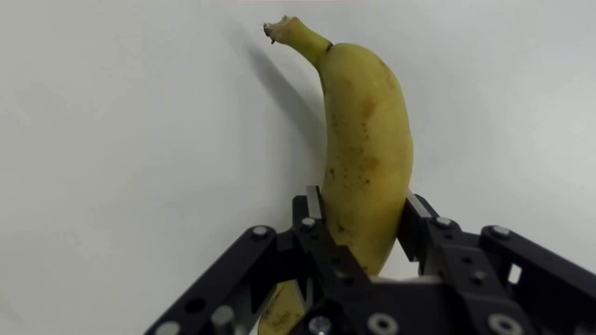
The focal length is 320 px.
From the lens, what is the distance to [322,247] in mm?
104

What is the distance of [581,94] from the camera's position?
182mm

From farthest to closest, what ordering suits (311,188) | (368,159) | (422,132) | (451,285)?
(422,132)
(311,188)
(368,159)
(451,285)

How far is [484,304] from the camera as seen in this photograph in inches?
2.95

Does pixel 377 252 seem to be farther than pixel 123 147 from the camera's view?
No

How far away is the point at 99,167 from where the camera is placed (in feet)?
0.580

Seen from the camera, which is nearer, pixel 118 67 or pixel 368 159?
pixel 368 159

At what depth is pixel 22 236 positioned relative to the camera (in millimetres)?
182

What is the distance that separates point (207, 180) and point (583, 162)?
0.222 metres

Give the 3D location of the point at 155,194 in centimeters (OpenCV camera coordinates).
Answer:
(-7.8, 1.5, 18.1)

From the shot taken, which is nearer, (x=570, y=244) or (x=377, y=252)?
(x=377, y=252)

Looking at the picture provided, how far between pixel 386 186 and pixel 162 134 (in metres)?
0.121

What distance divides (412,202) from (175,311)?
0.107 meters

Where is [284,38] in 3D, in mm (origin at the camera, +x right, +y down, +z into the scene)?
(-4, -61, 151)

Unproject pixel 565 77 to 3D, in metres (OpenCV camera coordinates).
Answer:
(0.154, -0.051, 0.180)

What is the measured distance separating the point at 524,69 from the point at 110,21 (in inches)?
8.82

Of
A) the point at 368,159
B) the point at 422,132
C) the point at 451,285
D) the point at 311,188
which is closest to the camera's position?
the point at 451,285

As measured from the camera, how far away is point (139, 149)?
0.176 m

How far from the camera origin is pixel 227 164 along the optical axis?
0.591 feet

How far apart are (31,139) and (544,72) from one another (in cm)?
28.5

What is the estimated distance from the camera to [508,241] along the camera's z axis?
0.113m

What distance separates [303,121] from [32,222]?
16.3 cm

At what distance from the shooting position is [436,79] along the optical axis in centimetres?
17.6
